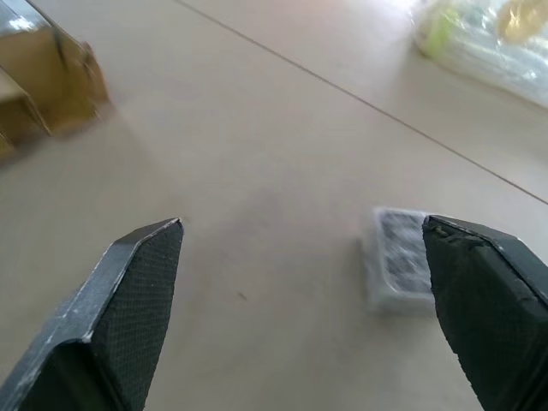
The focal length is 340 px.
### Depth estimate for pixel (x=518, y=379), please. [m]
Roughly 0.061 metres.

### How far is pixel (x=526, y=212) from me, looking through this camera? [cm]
Roughly 18.8 centimetres.

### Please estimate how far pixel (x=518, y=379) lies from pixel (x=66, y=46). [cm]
Roughly 21.3 centimetres.

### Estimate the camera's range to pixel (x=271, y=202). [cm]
Roughly 17.3 centimetres.

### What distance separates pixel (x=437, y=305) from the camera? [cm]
Roughly 8.9 centimetres.

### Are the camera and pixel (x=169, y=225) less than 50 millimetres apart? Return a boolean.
False

